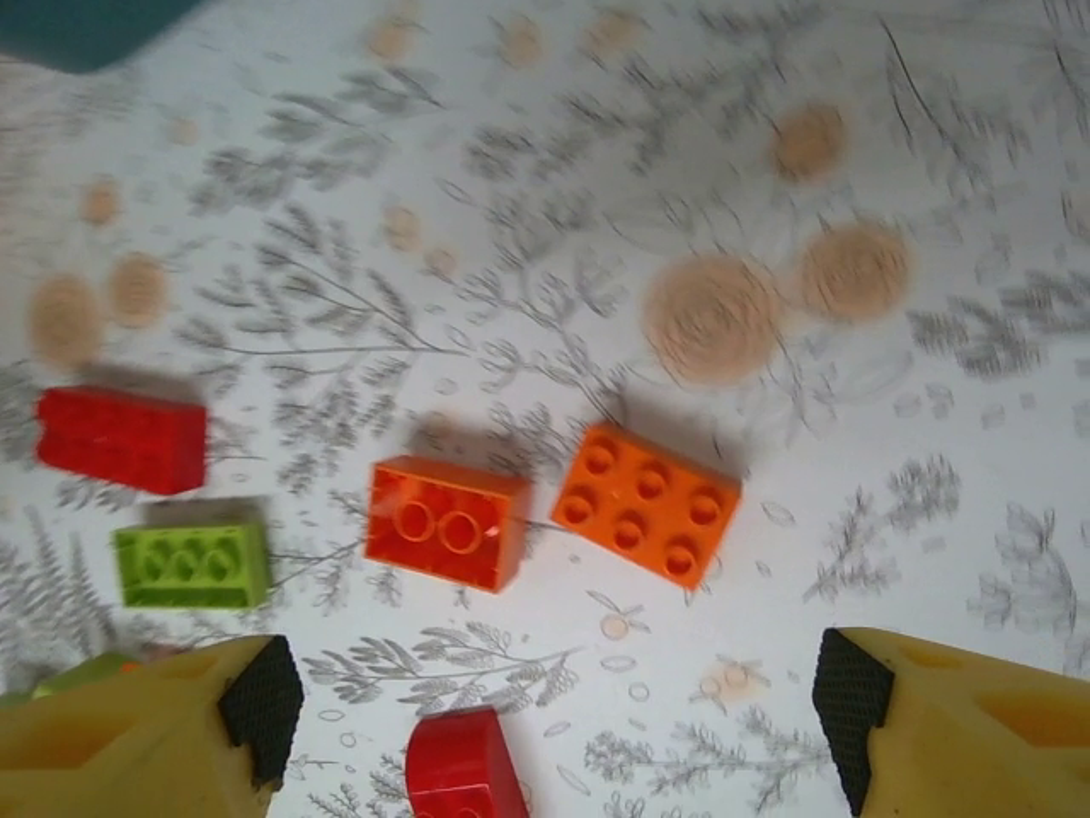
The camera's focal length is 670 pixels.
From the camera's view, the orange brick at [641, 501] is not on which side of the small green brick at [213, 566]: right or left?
Left.
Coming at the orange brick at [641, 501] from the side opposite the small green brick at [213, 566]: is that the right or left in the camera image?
Right.
